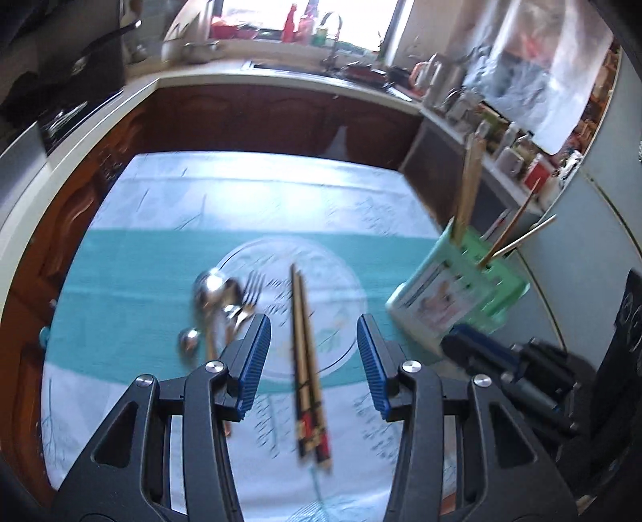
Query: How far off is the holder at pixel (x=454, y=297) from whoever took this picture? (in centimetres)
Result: 23.9 cm.
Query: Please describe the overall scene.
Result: A robot gripper extends over a table in a kitchen, where spoons, a fork and chopsticks lie on a white and teal covering. A green and white holder containing further utensils stands on the right side of the table. Behind it, a pale countertop with dark wooden cabinets curves around the room, with a sink beneath a bright window.
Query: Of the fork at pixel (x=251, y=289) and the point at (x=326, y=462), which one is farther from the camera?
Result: The fork at pixel (x=251, y=289).
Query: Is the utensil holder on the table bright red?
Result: No, it is green and white.
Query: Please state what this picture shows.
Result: The picture shows a gripper positioned over a kitchen table on which cutlery, chopsticks and a utensil holder have been placed.
